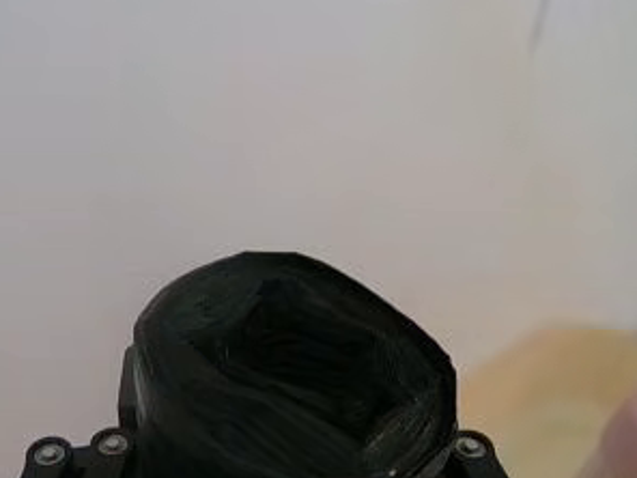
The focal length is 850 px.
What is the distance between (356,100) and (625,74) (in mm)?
307

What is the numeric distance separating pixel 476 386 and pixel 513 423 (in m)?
0.072

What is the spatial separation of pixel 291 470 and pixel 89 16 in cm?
22.1

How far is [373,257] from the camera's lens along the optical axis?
485 millimetres

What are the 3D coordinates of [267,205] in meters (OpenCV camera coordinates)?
(-0.025, -0.015, 0.401)

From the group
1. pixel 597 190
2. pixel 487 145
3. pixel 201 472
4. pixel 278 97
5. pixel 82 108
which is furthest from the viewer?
pixel 597 190

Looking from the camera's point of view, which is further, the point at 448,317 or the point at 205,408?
the point at 448,317

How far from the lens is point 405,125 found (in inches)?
18.27

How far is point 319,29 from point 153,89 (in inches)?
3.70

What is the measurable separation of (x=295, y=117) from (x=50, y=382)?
162 millimetres

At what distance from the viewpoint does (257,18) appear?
1.162 ft

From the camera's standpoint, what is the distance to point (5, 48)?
0.273 meters

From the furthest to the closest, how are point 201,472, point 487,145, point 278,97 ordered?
point 487,145 > point 278,97 > point 201,472

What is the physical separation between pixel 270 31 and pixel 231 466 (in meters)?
0.275

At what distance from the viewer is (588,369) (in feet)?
2.307

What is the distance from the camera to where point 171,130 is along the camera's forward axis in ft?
1.113

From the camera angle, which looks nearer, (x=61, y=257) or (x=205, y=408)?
(x=205, y=408)

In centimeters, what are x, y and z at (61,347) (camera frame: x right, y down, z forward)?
(-10.2, 4.3, 32.7)

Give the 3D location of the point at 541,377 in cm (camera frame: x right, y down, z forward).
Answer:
(17.8, 11.3, 70.1)

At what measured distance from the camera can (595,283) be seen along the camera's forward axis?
735 millimetres

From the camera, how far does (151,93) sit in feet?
1.071

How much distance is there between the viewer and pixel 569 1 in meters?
0.549

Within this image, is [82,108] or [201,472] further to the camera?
[82,108]
